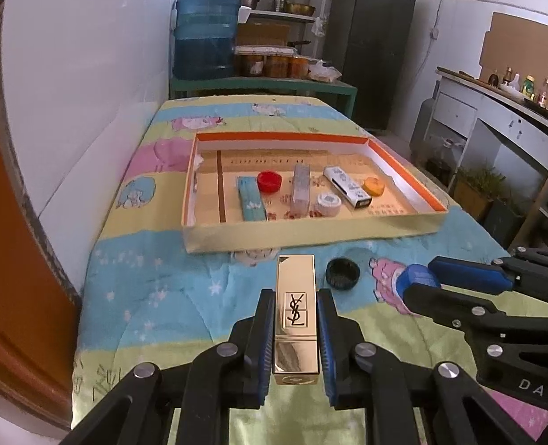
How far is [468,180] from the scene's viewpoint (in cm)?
117.3

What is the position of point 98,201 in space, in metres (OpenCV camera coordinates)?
(-0.203, -0.025, 0.267)

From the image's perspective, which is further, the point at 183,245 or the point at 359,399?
the point at 183,245

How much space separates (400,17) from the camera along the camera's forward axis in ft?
5.154

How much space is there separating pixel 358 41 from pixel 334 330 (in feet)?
7.413

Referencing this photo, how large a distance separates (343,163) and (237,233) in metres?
0.254

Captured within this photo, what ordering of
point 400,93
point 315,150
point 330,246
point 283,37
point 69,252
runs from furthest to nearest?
point 400,93 > point 283,37 > point 315,150 > point 330,246 > point 69,252

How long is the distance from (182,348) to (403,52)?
2.525m

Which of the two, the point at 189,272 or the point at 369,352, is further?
the point at 189,272

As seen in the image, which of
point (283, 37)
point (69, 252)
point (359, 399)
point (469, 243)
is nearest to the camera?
point (359, 399)

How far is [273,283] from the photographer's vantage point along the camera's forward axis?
0.730ft

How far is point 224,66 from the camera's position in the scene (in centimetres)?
96.5

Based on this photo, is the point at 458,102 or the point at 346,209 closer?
the point at 346,209

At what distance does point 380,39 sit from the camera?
170.9 centimetres

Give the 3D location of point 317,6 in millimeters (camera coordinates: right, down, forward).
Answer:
(310, -1768, 1696)

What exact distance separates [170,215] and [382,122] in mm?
2432

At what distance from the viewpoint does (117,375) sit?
0.144 metres

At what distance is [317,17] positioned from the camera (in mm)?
1695

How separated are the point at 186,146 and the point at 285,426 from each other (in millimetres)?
418

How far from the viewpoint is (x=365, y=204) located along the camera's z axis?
1.071 ft

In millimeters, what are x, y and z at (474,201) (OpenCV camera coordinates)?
(1029, -112, 1127)

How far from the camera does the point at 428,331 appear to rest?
0.191 m

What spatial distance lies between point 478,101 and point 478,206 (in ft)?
1.803
